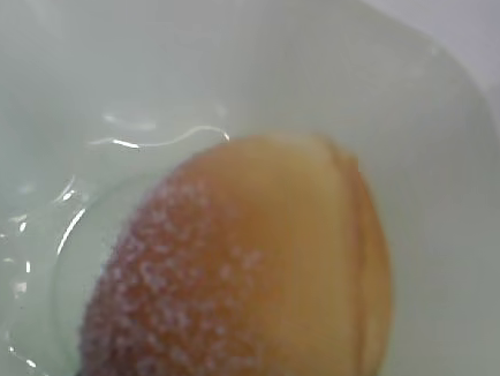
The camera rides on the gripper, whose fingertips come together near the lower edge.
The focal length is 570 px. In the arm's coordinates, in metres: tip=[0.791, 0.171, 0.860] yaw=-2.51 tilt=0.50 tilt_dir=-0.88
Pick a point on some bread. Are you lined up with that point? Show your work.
Bread: pixel (237, 322)
Spot straight below the gripper: (223, 357)
Error right in the picture ≈ 0.003 m
Error up in the picture ≈ 0.010 m
Picture right, in the arm's axes = (cos(yaw), sin(yaw)) = (cos(-2.51), sin(-2.51)) = (-0.807, -0.590)
Picture up, in the arm's axes = (-sin(yaw), cos(yaw)) = (0.590, -0.807)
Move = error right × picture right + error up × picture up = 0.003 × (-0.807, -0.590) + 0.010 × (0.590, -0.807) = (0.003, -0.010) m
Goal = tip + move = (0.791, 0.171) + (0.003, -0.010) = (0.794, 0.161) m
Distance to move = √(0.003² + (-0.010)²) = 0.010 m
Lined up (within 0.02 m)? 0.010 < 0.02, so yes
